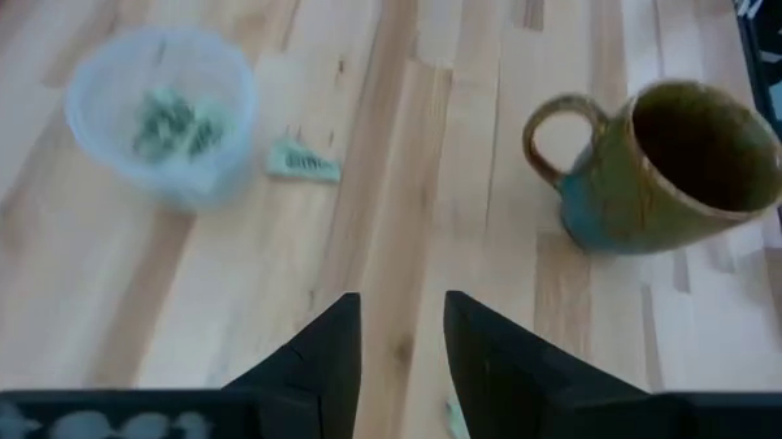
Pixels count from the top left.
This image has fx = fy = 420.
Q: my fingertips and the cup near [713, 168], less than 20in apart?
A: yes
